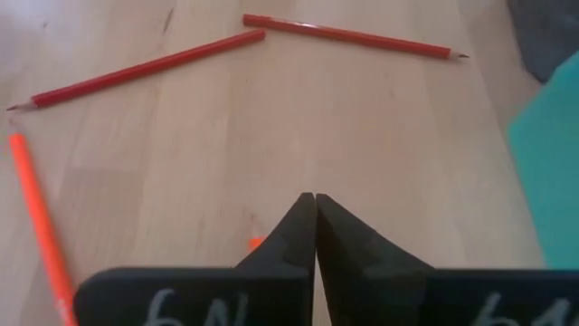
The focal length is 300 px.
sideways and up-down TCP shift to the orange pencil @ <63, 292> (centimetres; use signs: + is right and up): (-12.6, -5.9)
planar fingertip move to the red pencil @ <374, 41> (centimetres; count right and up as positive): (5.5, 6.3)
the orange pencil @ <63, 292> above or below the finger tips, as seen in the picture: below
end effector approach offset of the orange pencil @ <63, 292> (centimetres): 1.9
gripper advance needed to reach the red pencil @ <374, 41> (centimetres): 14.8
